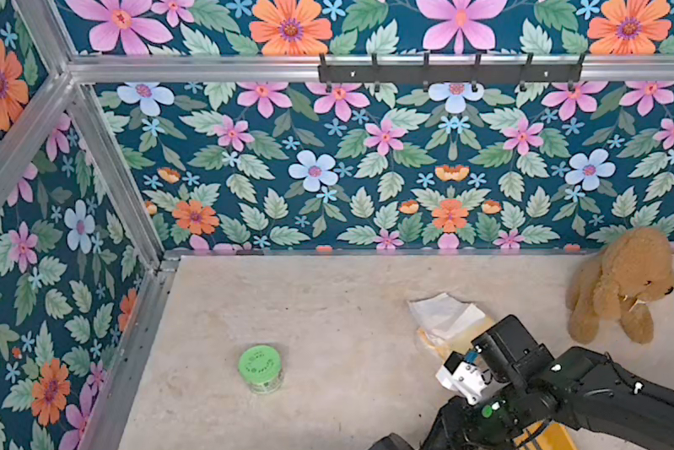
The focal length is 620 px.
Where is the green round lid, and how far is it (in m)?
(261, 366), 1.005 m
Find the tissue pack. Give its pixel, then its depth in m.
(446, 324), 1.066 m
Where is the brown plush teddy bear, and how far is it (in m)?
(621, 280), 0.972 m
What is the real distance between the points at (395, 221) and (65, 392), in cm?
64.3
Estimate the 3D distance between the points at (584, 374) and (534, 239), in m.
0.649
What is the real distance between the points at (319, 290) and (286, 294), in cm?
6.3
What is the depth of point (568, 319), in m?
1.141
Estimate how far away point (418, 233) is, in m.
1.234
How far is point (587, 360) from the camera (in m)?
0.664
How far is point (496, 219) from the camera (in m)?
1.210
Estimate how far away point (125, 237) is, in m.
1.184
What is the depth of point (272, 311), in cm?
114.7
